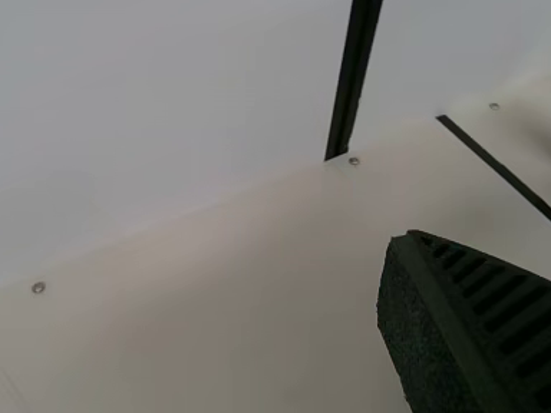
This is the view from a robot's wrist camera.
### In this picture, how far from the camera is pixel x=191, y=227?
A. 69.3 centimeters B. 31.7 centimeters
A

### Checking: how far is pixel x=502, y=60 from pixel x=214, y=367?
A. 85.6 centimeters B. 121.9 centimeters C. 173.5 centimeters D. 60.2 centimeters
D

### So which is further, pixel x=502, y=60 or pixel x=13, y=142?
A. pixel x=502, y=60 B. pixel x=13, y=142
A

### At what distance from the camera does pixel x=214, y=367 appear?
A. 94.1 centimeters B. 58.3 centimeters
B

### the depth at pixel x=40, y=257?
A. 32.1 centimeters B. 61.4 centimeters
B

### Work out how far pixel x=491, y=281 is from the camera's viewpoint.
A. 18.4 centimeters B. 9.8 centimeters
B

